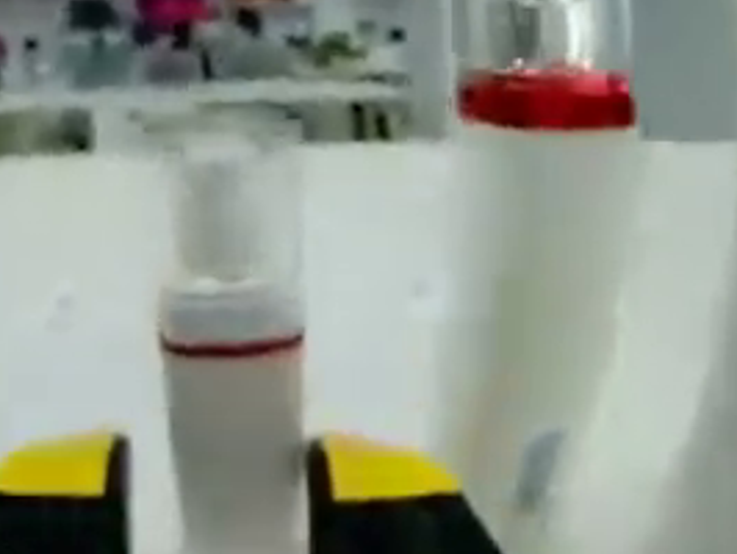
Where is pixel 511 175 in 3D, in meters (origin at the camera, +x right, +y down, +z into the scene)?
(0.032, -0.021, 0.125)

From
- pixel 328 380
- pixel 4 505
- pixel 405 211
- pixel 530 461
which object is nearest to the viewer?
pixel 4 505

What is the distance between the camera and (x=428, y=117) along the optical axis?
279.0cm

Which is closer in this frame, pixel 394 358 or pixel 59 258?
pixel 394 358

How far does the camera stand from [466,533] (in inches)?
3.29

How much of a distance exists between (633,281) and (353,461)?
31.2cm

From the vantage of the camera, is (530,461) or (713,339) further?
(713,339)

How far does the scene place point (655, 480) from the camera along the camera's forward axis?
0.187m

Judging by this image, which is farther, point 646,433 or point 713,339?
point 713,339

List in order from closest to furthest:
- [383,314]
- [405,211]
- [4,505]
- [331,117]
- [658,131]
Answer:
[4,505], [383,314], [405,211], [658,131], [331,117]

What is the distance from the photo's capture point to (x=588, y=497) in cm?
18.3

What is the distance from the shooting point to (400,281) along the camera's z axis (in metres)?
0.365

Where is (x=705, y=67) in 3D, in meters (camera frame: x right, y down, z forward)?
(1.769, -0.932, 2.502)

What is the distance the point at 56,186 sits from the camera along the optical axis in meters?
0.603

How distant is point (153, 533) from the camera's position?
162mm

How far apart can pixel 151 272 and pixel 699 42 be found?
304.7 centimetres

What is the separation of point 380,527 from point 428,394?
165 mm

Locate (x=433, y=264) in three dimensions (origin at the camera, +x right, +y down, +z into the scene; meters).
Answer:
(0.044, -0.008, 0.395)

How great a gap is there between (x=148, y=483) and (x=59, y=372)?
0.093 meters

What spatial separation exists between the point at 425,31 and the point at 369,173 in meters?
2.268

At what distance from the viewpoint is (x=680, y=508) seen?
0.172 metres

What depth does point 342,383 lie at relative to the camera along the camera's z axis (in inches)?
10.06

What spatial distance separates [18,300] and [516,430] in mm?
296
